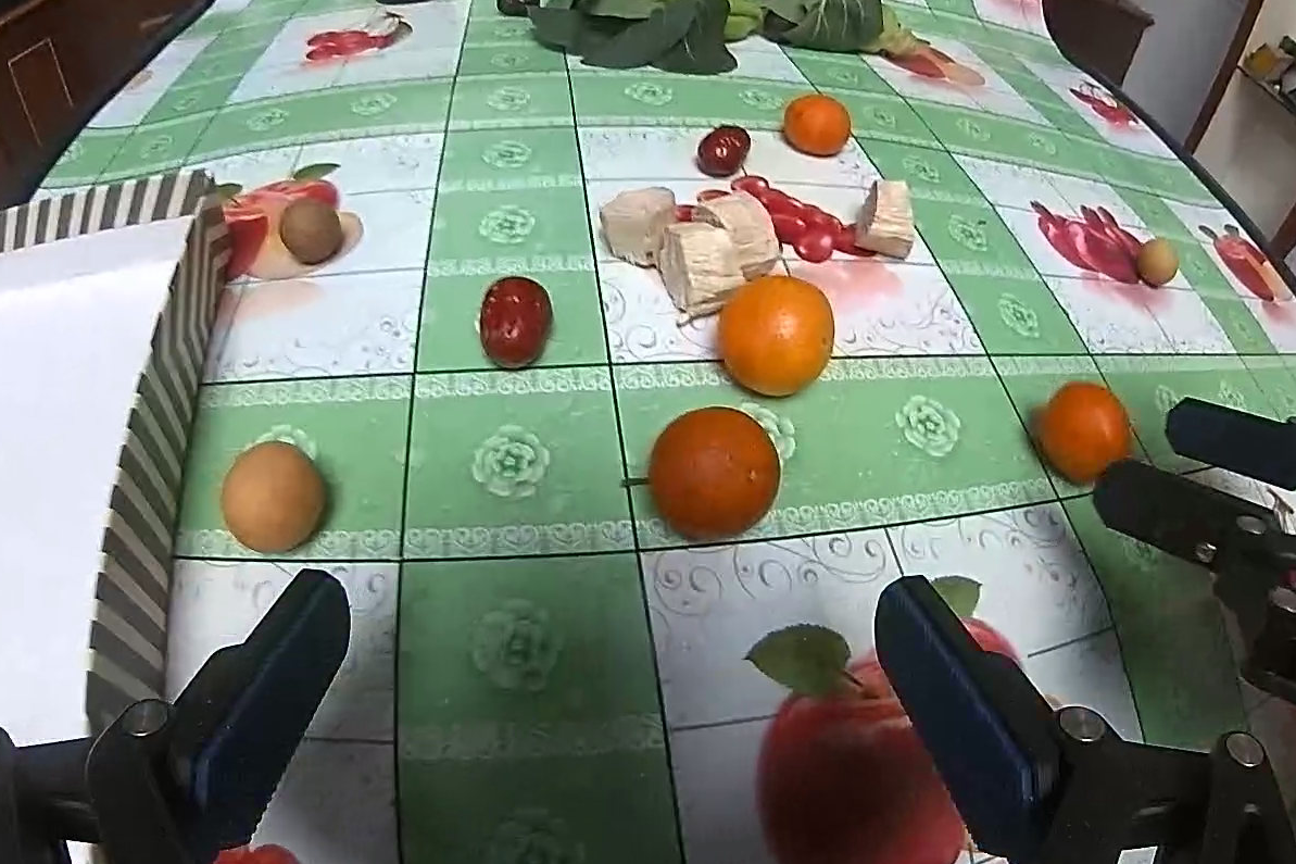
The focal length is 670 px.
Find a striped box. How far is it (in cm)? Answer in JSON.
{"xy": [164, 391], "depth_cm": 14.8}
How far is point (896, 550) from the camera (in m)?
0.163
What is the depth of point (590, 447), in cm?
17.9
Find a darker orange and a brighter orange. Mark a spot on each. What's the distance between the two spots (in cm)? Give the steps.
Darker orange: at (715, 473), depth ≈ 14.6 cm
Brighter orange: at (775, 334), depth ≈ 17.4 cm
Gap across the image ≈ 4.0 cm
Depth gap = 17.4 − 14.6 = 2.8 cm
Distance = √(gap across the image² + depth gap²) = √(4.0² + 2.8²) = 4.9 cm
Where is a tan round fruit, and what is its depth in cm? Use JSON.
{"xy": [273, 497], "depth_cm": 14.1}
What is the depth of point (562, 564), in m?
0.157
